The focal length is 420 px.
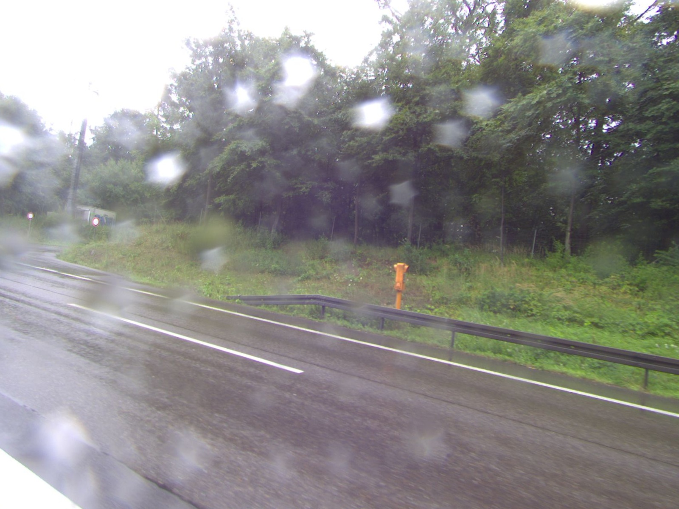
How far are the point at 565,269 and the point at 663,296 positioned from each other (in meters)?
2.88

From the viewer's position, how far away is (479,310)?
43.6ft

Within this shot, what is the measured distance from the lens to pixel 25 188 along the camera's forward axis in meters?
41.8

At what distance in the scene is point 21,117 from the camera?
138 ft

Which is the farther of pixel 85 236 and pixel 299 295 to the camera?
pixel 85 236

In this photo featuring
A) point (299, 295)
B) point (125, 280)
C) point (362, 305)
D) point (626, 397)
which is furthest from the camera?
point (125, 280)

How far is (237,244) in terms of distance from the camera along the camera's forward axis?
68.5ft

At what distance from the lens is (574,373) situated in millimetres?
9408

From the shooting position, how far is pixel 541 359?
1032 cm

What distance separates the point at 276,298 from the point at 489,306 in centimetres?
676

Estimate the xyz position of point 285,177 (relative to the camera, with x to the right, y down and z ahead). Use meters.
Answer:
(-2.86, -3.87, 21.95)

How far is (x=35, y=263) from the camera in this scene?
14.9m

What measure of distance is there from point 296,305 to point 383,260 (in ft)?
20.2

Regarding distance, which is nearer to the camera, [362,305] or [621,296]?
[362,305]

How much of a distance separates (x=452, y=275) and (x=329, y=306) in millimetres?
5915

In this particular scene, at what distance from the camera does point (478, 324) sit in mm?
10534

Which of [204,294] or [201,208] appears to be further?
[201,208]

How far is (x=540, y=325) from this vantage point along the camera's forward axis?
39.4 feet

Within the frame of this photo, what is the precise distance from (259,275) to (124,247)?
998 cm

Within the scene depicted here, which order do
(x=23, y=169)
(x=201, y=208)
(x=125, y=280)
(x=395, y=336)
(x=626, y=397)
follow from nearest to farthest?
(x=626, y=397), (x=395, y=336), (x=125, y=280), (x=201, y=208), (x=23, y=169)

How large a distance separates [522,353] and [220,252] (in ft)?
47.9

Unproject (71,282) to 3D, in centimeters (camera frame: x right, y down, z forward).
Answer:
(-849, 86, 1287)

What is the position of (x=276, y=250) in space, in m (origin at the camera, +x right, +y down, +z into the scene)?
(-3.16, -0.20, 20.59)
